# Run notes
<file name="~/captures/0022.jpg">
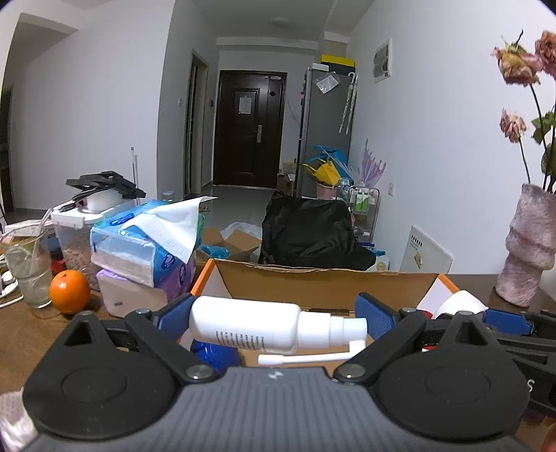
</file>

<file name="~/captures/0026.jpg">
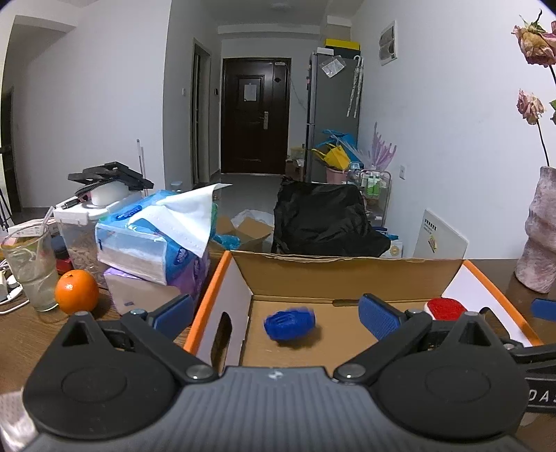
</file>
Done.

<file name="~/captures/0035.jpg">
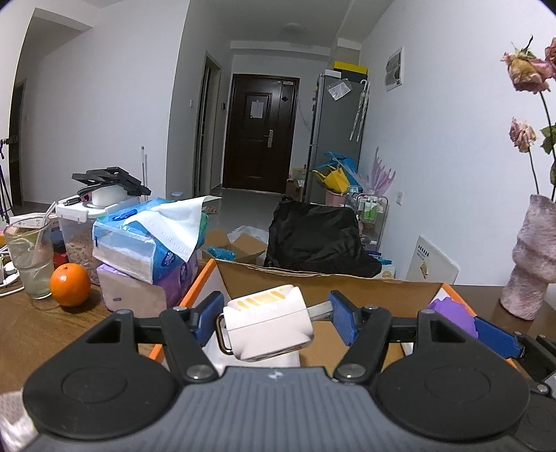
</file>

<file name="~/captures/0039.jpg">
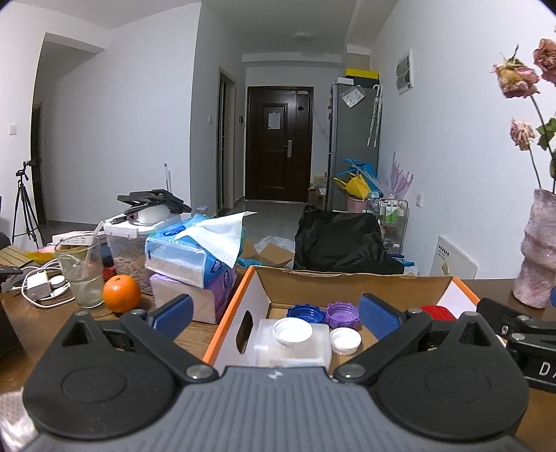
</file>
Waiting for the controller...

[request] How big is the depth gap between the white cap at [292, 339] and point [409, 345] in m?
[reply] 0.19 metres
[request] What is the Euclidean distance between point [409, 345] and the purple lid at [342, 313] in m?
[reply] 0.29 metres
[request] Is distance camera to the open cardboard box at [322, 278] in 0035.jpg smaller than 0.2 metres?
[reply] no
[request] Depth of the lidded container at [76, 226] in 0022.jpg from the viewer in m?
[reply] 0.27 metres
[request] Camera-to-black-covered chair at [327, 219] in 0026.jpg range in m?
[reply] 1.35 metres
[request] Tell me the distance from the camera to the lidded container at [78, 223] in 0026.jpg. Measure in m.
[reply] 0.25 metres
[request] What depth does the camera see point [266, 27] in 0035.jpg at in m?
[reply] 2.90 metres
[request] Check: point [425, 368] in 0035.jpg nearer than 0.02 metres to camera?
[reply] no
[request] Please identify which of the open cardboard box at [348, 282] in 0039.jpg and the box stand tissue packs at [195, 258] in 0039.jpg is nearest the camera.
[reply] the box stand tissue packs
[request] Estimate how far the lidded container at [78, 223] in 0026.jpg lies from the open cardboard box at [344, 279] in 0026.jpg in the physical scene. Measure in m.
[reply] 0.34 metres
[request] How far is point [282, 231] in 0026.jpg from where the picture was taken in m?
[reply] 1.23 metres
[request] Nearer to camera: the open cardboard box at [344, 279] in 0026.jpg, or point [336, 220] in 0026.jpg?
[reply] the open cardboard box at [344, 279] in 0026.jpg
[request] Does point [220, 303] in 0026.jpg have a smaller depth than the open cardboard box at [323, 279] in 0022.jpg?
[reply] yes
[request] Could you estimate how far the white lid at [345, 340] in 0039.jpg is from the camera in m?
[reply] 0.29 metres
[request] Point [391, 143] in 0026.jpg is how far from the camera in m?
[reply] 1.71 metres
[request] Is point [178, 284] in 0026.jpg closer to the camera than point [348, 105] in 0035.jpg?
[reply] yes
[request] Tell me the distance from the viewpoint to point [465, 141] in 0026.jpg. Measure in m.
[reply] 0.88 metres
